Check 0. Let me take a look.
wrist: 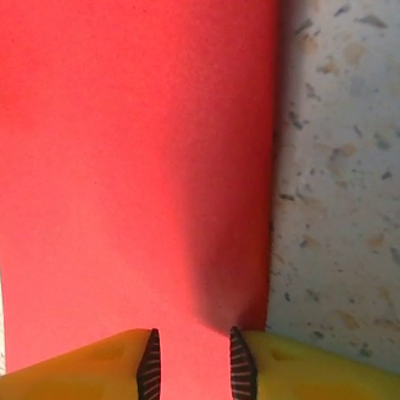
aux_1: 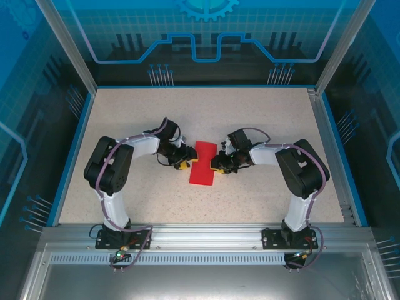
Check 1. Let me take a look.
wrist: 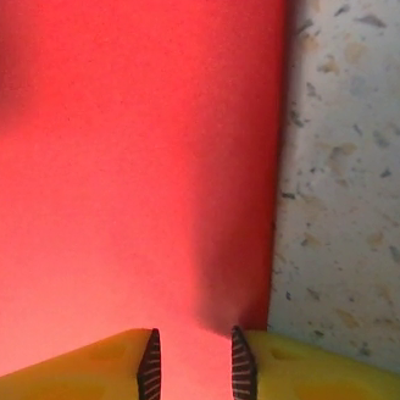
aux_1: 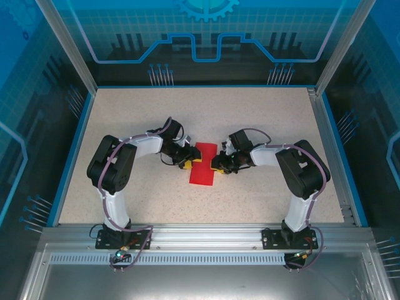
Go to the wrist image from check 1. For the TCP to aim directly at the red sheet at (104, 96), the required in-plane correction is one inch to the left and two inches up.
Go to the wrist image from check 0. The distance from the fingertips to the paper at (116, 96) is two inches.
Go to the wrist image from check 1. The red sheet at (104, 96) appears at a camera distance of three inches.
